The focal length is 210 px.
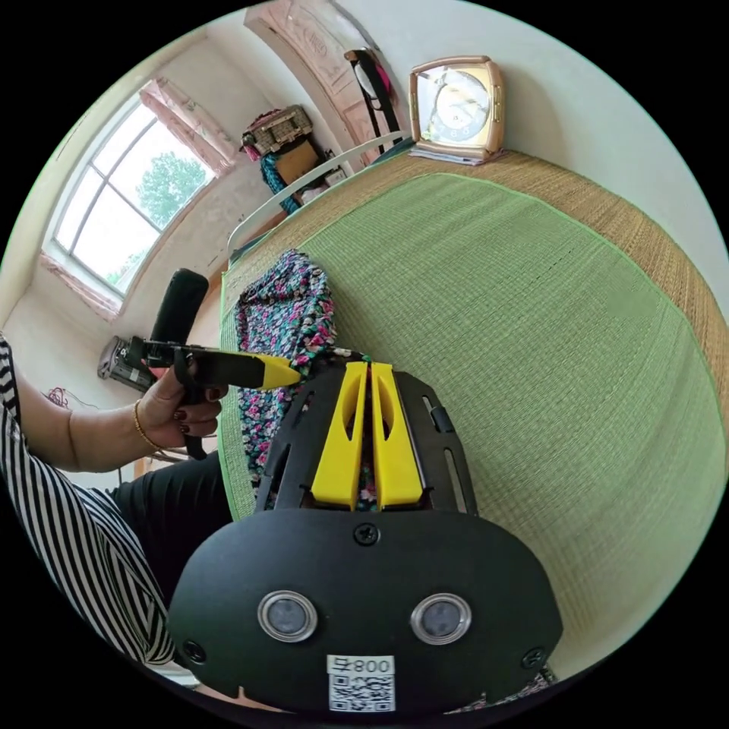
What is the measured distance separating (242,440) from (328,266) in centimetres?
35.8

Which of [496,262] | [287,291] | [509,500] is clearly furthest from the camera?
[287,291]

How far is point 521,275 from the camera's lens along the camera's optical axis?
23.4cm

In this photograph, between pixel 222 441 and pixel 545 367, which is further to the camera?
pixel 222 441

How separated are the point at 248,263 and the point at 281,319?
16.87 inches

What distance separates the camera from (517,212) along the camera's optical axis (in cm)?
27.1

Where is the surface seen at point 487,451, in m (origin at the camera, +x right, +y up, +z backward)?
(0.122, -0.079, -0.186)

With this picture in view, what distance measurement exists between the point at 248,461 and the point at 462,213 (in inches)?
22.25

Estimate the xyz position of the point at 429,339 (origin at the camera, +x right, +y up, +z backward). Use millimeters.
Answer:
(78, 41, -257)

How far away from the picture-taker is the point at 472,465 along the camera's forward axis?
18.6 centimetres

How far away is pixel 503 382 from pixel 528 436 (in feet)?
0.208

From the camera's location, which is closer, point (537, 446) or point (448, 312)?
point (537, 446)

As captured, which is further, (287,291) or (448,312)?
(287,291)

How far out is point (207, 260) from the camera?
2.220m

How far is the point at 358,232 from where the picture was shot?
0.414 metres

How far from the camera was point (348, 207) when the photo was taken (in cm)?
49.1

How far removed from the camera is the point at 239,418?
12.71 inches

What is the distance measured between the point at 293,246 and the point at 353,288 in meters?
0.321

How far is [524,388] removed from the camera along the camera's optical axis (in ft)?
0.631

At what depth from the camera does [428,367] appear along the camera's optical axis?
243 millimetres

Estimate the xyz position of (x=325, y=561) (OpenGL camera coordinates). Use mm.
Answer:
(-10, -45, -38)

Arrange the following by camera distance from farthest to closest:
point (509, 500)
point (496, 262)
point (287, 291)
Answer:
1. point (287, 291)
2. point (496, 262)
3. point (509, 500)

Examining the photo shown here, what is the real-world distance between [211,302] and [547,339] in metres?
3.124
